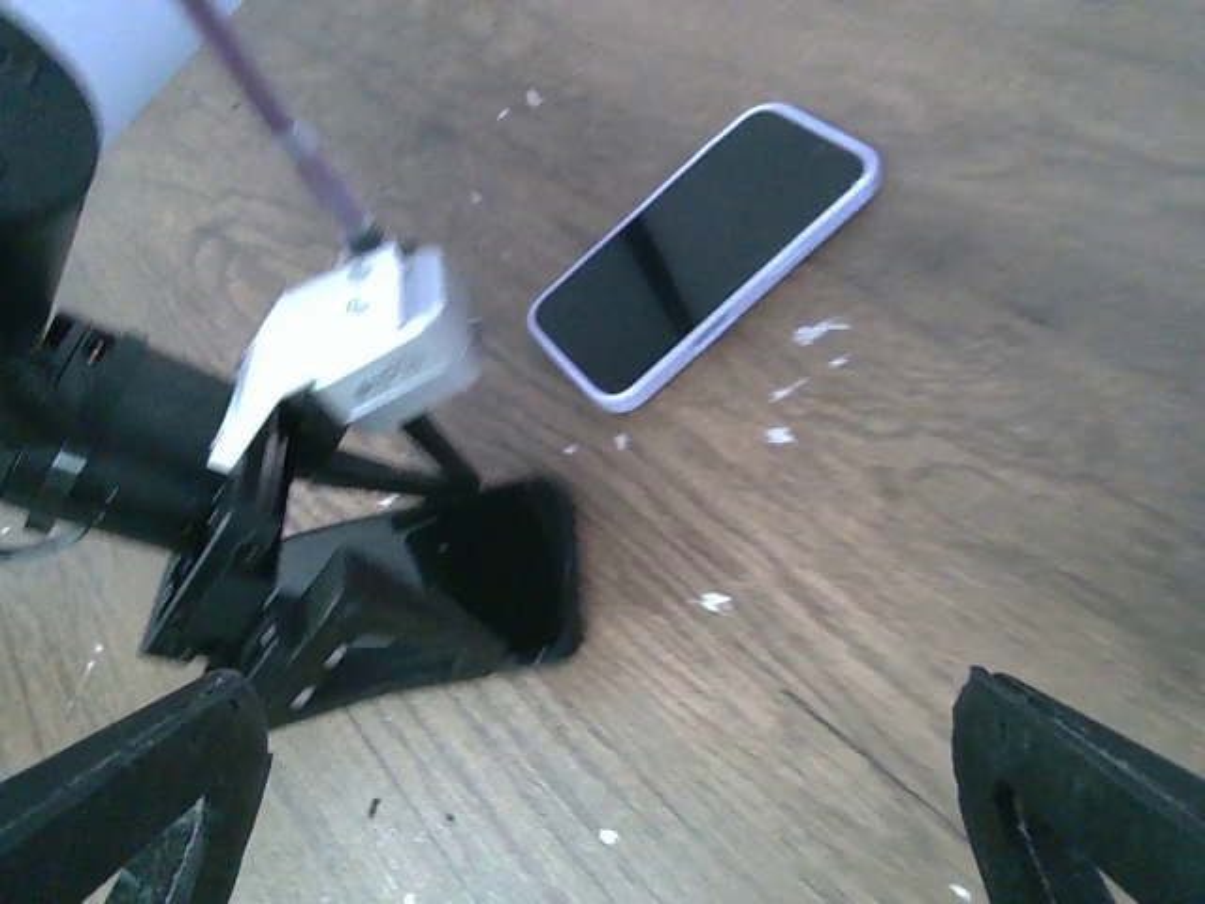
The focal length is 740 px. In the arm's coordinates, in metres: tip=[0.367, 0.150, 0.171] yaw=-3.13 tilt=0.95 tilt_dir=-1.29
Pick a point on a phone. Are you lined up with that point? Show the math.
Phone: pixel (772, 187)
Going straight down, the gripper lands at: (788, 778)
Offset right in the picture: about 0.020 m (measured in the arm's xy plane; from this camera angle, the point appears left of the landing spot)
Offset up in the picture: about 0.227 m
Picture right, in the arm's axes = (cos(yaw), sin(yaw)) = (cos(-3.13), sin(-3.13)) = (-1.000, -0.012)
Picture up, in the arm's axes = (-sin(yaw), cos(yaw)) = (0.012, -1.000)
Move = offset right * picture right + offset up * picture up = 0.020 * (-1.000, -0.012) + 0.227 * (0.012, -1.000) = (-0.017, -0.227) m
Goal = tip + move = (0.367, 0.150) + (-0.017, -0.227) = (0.350, -0.077) m
Distance to move = sqrt((-0.017)^2 + (-0.227)^2) = 0.228 m
Lined up (within 0.02 m)? 0.228 >= 0.02, so no
